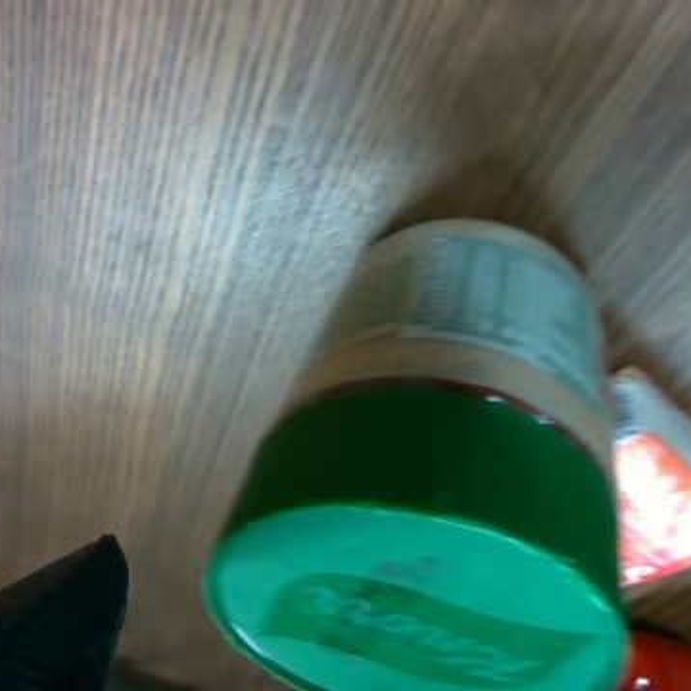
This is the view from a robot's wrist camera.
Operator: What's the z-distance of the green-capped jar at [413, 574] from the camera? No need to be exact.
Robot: 88mm or so.
